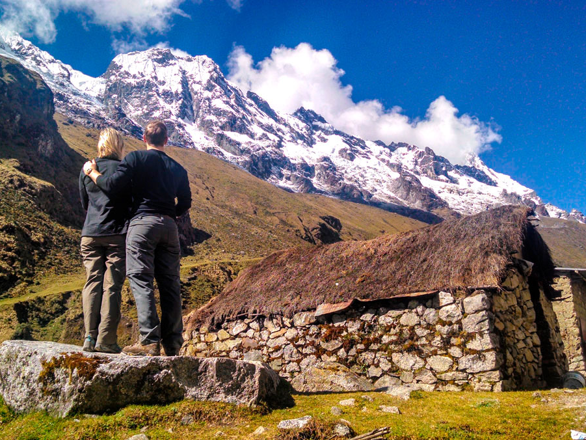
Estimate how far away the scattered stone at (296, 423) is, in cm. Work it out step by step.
Edge pixels: (277, 426), (311, 420)
Physical size: about 30.4 cm
Apparent size = sqrt((311 - 277)^2 + (426 - 420)^2) = 35 px
Focal length: about 400 px
Depth = focal length * physical size / apparent size = 400 * 30.4 / 35 = 347.4 cm
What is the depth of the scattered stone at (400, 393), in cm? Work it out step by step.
Edge pixels: (386, 390), (410, 397)
Physical size: about 35.5 cm
Apparent size = sqrt((410 - 386)^2 + (397 - 390)^2) = 25 px
Depth = focal length * physical size / apparent size = 400 * 35.5 / 25 = 568.0 cm
